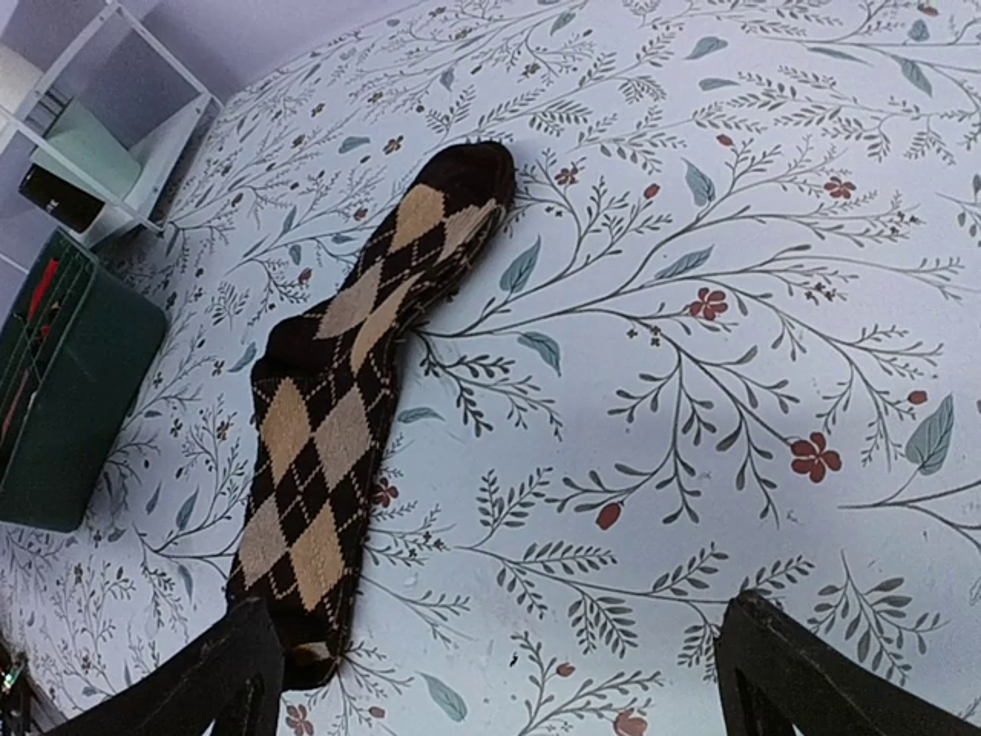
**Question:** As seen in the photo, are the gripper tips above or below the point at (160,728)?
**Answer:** The gripper tips appear above the point at (160,728) in the photo.

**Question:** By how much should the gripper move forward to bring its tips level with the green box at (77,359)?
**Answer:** I'd say 21.5 centimeters.

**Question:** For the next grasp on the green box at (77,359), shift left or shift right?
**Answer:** Pretty sure it's left.

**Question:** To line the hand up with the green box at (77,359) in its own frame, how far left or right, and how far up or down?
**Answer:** You'd move 30.8 centimeters left and 3.8 centimeters down.

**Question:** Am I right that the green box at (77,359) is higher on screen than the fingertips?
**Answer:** Yes.

